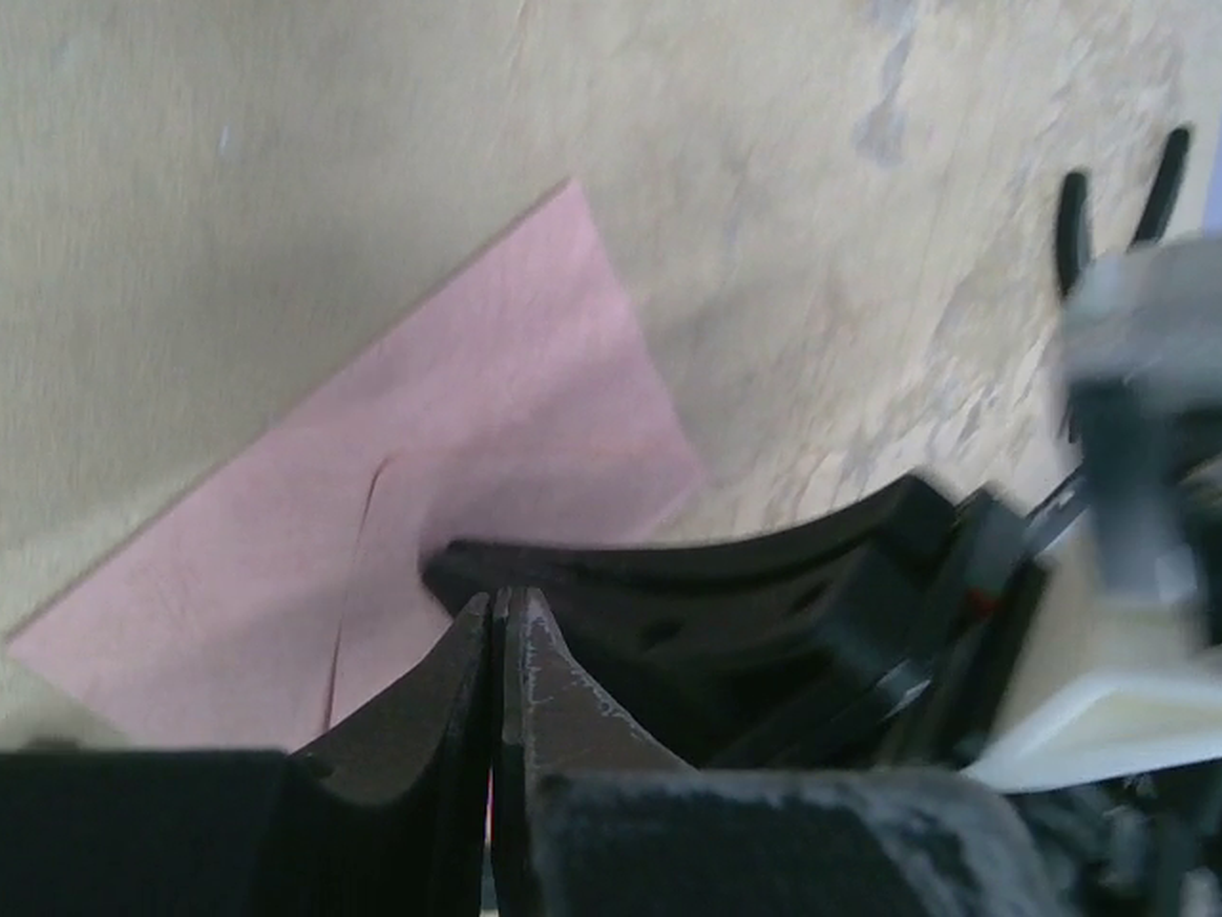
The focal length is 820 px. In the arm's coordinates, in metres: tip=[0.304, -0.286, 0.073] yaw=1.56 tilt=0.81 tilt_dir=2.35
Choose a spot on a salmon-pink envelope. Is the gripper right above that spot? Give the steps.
Salmon-pink envelope: pixel (491, 430)
Spot straight below the gripper: (355, 500)
Error right in the image ≈ 0.040 m
Error up in the image ≈ 0.011 m
Image right, in the arm's axes = (cos(yaw), sin(yaw)) = (cos(1.56), sin(1.56)) = (0.011, 1.000)
Image up, in the arm's axes = (-sin(yaw), cos(yaw)) = (-1.000, 0.011)
Move = error right · image right + error up · image up = 0.040 · (0.011, 1.000) + 0.011 · (-1.000, 0.011) = (-0.011, 0.040) m
New position = tip + move = (0.304, -0.286) + (-0.011, 0.040) = (0.293, -0.246) m
Distance to move = √((-0.011)² + 0.040²) = 0.041 m
Lined up (within 0.02 m)? 0.041 ≥ 0.02, so no
